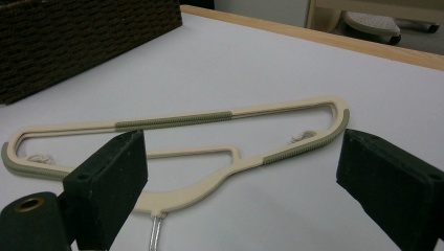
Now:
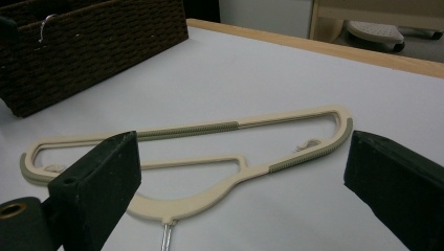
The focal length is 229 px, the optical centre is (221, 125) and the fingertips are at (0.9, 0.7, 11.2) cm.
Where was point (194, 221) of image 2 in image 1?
[184, 213]
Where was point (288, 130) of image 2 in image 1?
[283, 120]
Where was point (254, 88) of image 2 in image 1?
[250, 77]
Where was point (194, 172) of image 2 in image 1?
[185, 163]
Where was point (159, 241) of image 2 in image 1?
[148, 235]
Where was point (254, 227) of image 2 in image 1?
[247, 220]
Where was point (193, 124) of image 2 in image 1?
[185, 114]
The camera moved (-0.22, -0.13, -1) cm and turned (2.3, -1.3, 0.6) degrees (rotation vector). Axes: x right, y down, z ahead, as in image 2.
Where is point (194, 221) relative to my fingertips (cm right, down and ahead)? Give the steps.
Match in image 1: (184, 213)
Lens distortion: small
With the camera's turn undone = (184, 213) rotated by (-2.3, 1.3, -0.6) degrees = (190, 224)
Disparity in x = 190 − 194 = -4 px, too small to triangulate
Estimated depth ≈ 20.7 cm
Right of the camera = (x − centre x) × depth / focal length = (194 − 221) × 20.7 / 229 = -2.4 cm
Down from the camera = (y − centre y) × depth / focal length = (221 − 125) × 20.7 / 229 = 8.7 cm
Offset = (right, down, depth) − fingertips = (-2.4, 8.7, 20.7) − (0.9, 0.7, 11.2) = (-3.3, 8.0, 9.5) cm
Would closing now pinch that exact spot? no
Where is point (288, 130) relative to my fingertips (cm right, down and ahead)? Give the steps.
Match in image 1: (283, 120)
Lens distortion: small
With the camera's turn undone = (283, 120) rotated by (-2.3, 1.3, -0.6) degrees = (289, 129)
Disparity in x = 289 − 288 = 1 px, too small to triangulate
Estimated depth ≈ 27.9 cm
Right of the camera = (x − centre x) × depth / focal length = (288 − 221) × 27.9 / 229 = 8.2 cm
Down from the camera = (y − centre y) × depth / focal length = (130 − 125) × 27.9 / 229 = 0.6 cm
Offset = (right, down, depth) − fingertips = (8.2, 0.6, 27.9) − (0.9, 0.7, 11.2) = (7.3, -0.1, 16.7) cm
Would closing now pinch that exact spot? no
